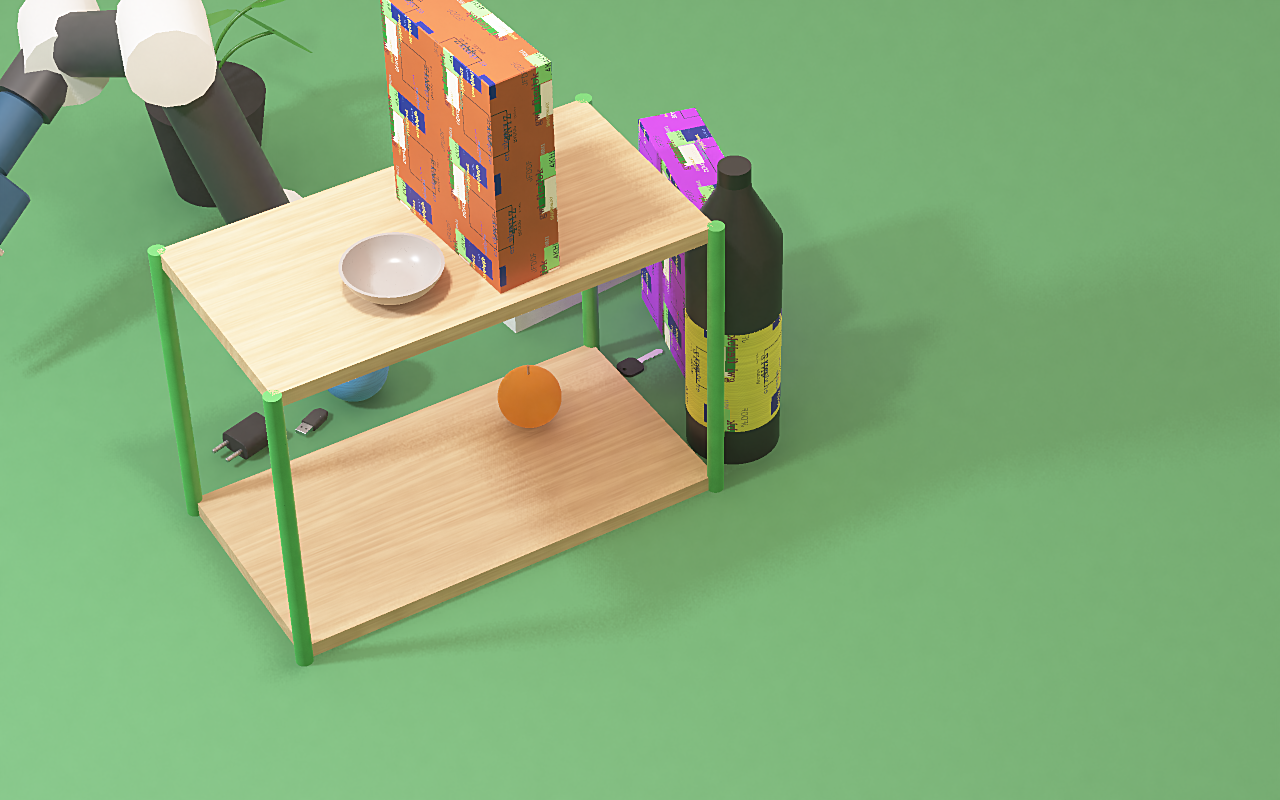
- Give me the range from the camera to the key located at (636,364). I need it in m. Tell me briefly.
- Depth: 2.92 m.
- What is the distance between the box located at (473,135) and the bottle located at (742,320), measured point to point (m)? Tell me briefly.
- Estimated: 0.37 m.
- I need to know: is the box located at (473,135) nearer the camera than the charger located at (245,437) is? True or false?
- True.
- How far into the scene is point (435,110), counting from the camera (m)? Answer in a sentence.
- It's about 2.49 m away.
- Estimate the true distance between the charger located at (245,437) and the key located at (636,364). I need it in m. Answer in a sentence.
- My estimate is 0.38 m.
